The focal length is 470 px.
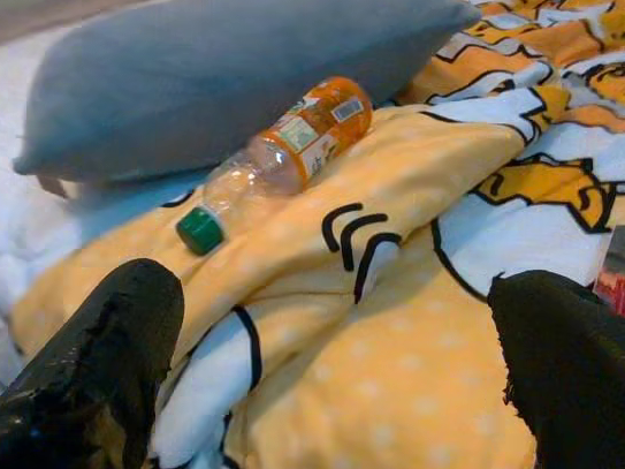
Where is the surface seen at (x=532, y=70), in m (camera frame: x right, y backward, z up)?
(0.217, -0.474, 0.162)

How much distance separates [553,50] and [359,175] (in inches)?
18.99

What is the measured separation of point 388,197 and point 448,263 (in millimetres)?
70

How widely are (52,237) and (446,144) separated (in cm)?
38.8

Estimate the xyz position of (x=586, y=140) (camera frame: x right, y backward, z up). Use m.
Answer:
(0.252, -0.440, 0.087)

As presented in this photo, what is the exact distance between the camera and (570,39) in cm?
66.0

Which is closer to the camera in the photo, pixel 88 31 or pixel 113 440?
pixel 113 440

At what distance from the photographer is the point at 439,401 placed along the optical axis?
0.855 feet

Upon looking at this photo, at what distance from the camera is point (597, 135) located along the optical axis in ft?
1.458

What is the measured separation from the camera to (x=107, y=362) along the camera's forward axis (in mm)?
66

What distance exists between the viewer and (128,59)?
0.421 meters

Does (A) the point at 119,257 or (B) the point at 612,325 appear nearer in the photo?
(B) the point at 612,325

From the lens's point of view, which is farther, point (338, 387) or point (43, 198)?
point (43, 198)

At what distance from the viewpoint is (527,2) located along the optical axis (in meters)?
0.884

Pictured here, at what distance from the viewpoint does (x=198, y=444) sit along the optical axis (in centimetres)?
28.4

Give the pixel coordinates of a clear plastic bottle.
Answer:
(279, 153)

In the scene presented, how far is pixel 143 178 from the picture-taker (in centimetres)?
46.1
